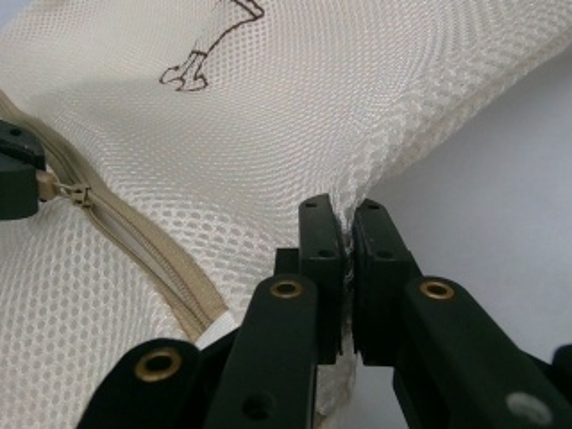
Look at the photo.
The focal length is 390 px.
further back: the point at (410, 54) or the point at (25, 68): point at (25, 68)
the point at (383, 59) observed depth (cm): 17.6
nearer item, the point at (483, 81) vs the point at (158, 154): point at (483, 81)
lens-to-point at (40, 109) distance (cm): 23.1
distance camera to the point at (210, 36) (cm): 23.2
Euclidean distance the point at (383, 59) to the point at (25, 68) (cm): 24.5
